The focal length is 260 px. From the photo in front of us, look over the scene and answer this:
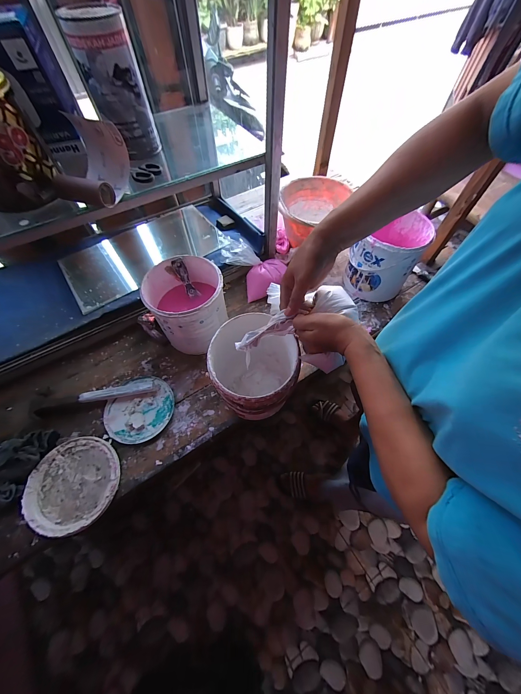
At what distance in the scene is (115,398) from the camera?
62.5 cm

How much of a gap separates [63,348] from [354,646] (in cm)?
145.2

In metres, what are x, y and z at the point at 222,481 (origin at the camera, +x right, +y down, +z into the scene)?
(-0.178, 0.625, 1.190)

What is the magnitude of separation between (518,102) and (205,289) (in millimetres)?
601

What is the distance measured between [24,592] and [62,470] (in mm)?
942

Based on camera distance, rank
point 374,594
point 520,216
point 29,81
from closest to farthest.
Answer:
point 520,216 < point 29,81 < point 374,594

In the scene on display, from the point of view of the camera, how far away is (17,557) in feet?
1.629

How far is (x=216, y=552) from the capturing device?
1061mm

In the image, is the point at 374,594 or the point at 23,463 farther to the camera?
the point at 374,594

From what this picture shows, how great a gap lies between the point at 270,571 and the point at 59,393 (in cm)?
103.9

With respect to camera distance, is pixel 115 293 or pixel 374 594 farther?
pixel 374 594

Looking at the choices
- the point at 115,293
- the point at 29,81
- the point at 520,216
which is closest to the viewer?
the point at 520,216

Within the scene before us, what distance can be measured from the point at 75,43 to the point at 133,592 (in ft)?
5.298

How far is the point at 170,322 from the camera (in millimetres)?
570

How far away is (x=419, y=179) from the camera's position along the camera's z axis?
338 mm

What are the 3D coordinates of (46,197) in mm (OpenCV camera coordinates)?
(-414, -291, 495)

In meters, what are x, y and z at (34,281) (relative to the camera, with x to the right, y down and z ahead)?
(-0.722, -0.208, 0.815)

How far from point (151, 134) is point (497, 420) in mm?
773

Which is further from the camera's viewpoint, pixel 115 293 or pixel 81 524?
pixel 115 293

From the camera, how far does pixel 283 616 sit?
95.6 centimetres

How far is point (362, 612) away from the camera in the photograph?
1008mm

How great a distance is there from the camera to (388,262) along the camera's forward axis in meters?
0.649

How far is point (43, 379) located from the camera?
67.6 cm
